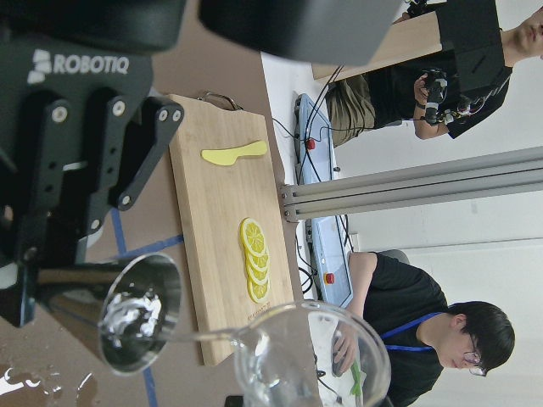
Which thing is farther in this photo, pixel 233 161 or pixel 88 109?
pixel 233 161

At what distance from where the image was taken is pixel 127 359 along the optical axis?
0.527 feet

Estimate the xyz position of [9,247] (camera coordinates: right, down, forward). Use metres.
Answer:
(-0.096, 0.016, 0.143)

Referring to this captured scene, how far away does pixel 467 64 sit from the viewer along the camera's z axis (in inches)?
43.58

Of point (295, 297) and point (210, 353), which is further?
point (295, 297)

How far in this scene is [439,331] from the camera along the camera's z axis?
1347 millimetres

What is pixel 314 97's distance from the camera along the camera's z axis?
4.182 feet

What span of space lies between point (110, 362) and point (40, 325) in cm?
20.7

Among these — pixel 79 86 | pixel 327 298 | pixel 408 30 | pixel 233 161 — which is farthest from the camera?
pixel 408 30

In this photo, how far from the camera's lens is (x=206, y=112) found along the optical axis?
1.706ft

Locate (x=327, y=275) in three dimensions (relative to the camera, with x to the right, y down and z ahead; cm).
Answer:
(14.8, 19.8, 106.3)

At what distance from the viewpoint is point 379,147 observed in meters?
2.525

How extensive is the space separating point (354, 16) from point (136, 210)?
374 mm

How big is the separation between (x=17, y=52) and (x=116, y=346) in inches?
4.59

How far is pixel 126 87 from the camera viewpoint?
0.155 meters

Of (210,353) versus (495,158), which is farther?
(495,158)

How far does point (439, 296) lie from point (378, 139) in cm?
134.0

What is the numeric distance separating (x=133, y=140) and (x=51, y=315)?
0.277ft

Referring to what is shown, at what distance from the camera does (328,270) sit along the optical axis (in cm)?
109.2

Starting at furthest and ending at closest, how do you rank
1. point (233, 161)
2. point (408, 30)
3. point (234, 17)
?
point (408, 30)
point (233, 161)
point (234, 17)

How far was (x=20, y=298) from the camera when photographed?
0.522 ft

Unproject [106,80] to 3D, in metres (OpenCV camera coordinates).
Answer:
(-0.061, -0.045, 0.144)

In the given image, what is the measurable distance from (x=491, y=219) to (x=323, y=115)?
1.586 metres
